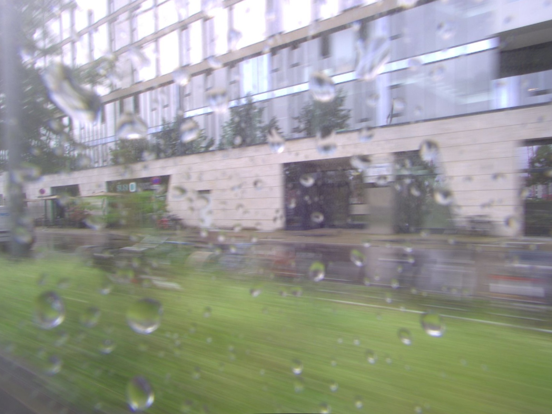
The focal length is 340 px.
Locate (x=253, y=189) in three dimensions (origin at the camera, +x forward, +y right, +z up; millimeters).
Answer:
(20169, -1349, 977)

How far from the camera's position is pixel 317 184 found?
20.0m

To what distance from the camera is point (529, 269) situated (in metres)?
3.62

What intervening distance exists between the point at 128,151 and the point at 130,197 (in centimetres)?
58

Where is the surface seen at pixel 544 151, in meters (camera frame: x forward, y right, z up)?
(13.68, 11.20, 2.23)

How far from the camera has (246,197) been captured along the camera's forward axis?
67.2 feet

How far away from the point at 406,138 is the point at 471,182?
327cm

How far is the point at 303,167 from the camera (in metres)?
18.6

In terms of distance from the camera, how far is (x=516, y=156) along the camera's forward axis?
1272 cm

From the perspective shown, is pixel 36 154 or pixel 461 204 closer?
pixel 36 154

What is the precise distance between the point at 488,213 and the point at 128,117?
13.7m

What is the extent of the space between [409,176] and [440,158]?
5.46ft

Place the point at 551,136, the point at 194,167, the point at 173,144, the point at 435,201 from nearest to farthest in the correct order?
1. the point at 551,136
2. the point at 435,201
3. the point at 194,167
4. the point at 173,144

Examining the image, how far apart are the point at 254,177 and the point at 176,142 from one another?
11.4m

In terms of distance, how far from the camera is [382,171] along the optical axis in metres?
15.1

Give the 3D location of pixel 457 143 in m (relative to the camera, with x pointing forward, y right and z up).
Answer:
(13.90, 7.63, 2.58)

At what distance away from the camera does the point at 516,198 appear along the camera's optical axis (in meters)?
12.7

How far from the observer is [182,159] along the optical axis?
23.7 meters

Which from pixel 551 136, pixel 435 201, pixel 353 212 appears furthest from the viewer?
pixel 353 212

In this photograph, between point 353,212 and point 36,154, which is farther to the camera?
point 353,212

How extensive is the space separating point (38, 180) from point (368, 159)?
35.3m

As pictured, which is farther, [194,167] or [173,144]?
[173,144]

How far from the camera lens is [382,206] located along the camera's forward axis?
15042 millimetres
